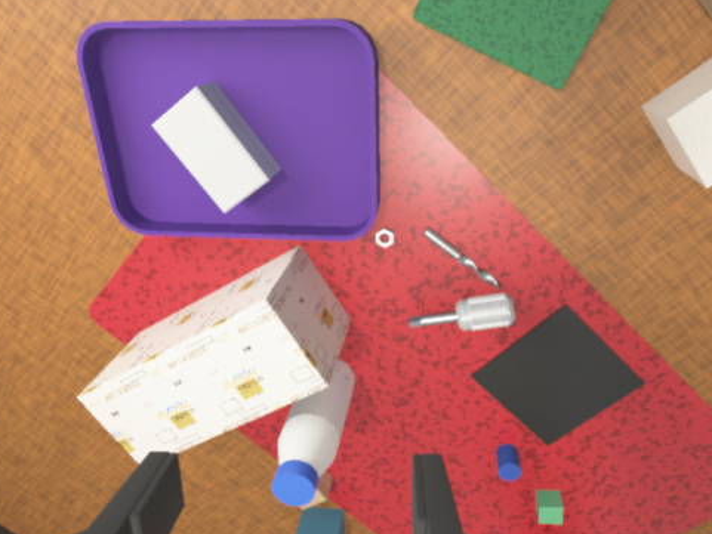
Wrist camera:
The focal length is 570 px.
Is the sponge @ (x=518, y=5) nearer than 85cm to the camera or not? Yes
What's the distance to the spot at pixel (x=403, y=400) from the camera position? Around 50.1cm
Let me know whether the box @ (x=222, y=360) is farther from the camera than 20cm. Yes
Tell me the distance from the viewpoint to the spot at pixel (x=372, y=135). Around 39.0cm
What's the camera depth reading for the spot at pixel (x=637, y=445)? Around 48.4cm
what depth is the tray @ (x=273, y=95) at Around 41.0cm
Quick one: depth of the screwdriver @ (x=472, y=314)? Around 42.9cm
